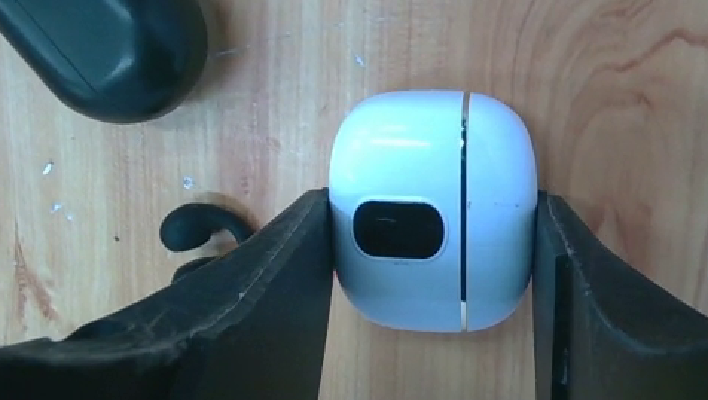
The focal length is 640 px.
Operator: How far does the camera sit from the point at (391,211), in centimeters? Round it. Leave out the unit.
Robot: 13
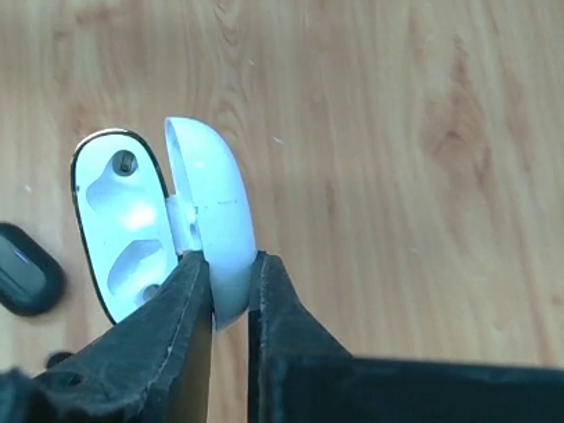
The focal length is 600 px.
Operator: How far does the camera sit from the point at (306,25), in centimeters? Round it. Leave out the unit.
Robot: 47
